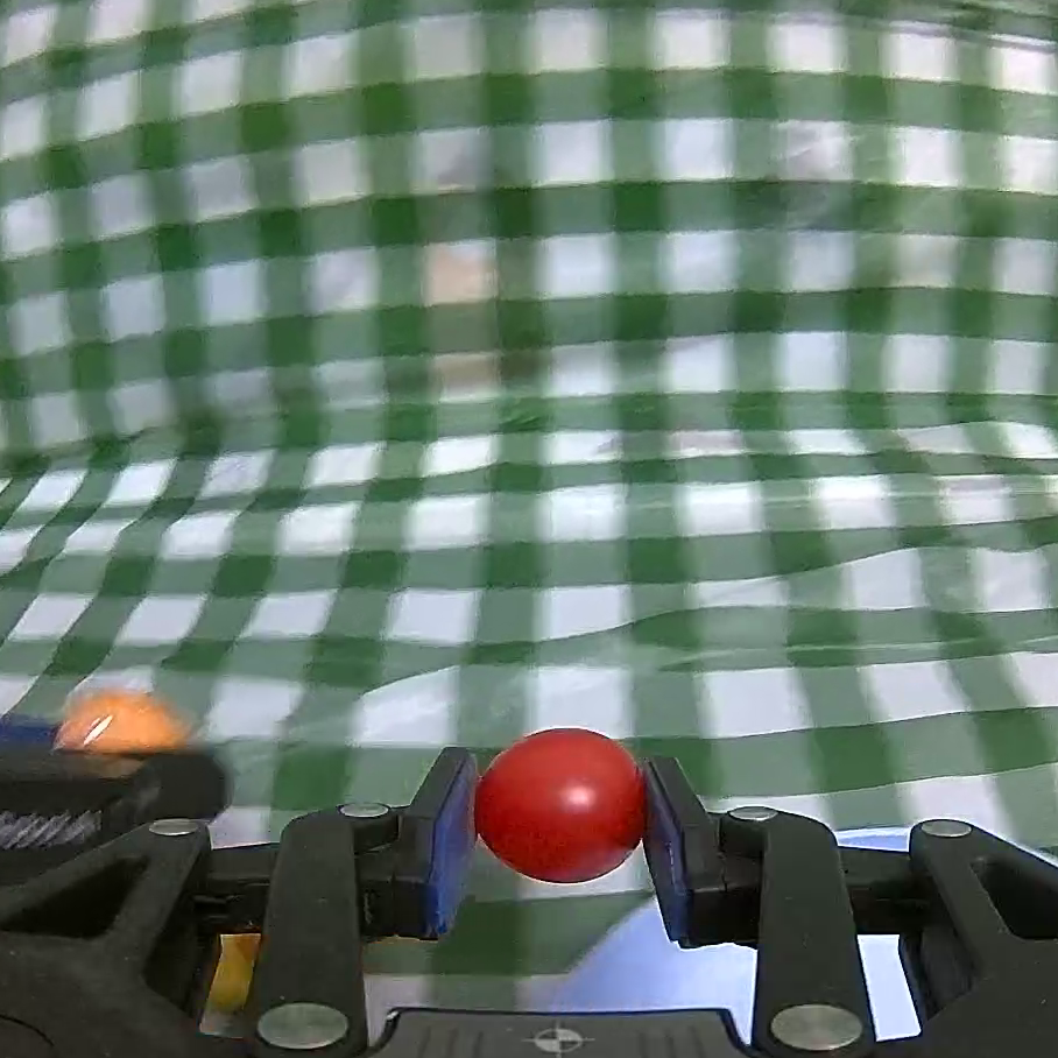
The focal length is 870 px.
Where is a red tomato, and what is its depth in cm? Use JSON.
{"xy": [558, 805], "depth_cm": 12.9}
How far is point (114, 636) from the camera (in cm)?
34.1
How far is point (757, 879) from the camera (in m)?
0.09
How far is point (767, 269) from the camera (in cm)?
41.6
